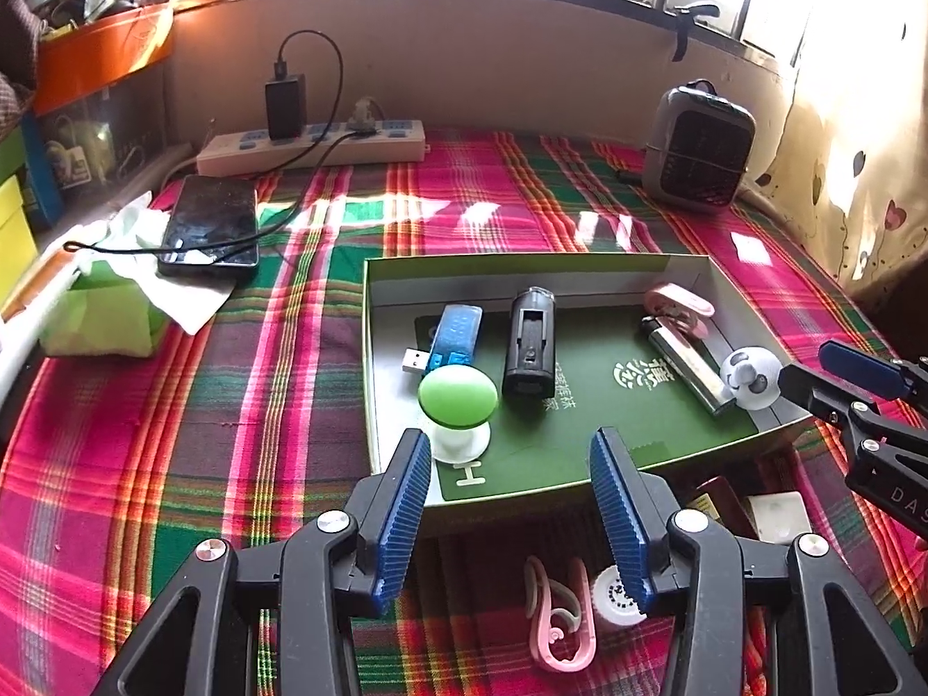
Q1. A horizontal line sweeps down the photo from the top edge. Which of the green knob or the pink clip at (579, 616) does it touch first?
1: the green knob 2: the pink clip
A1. 1

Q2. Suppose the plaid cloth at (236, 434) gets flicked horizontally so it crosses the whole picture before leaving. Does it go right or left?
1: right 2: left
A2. 1

